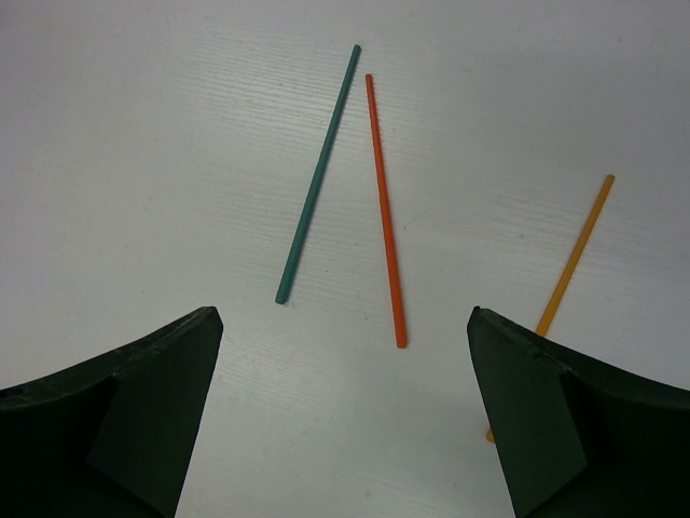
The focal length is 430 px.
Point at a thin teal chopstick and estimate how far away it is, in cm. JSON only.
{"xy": [309, 204], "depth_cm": 30.0}
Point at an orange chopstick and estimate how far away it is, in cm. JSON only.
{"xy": [571, 264], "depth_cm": 26.6}
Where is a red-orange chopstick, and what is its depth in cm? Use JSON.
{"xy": [391, 256], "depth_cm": 29.0}
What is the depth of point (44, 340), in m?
0.364
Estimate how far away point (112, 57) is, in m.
0.331
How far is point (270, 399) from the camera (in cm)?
32.0
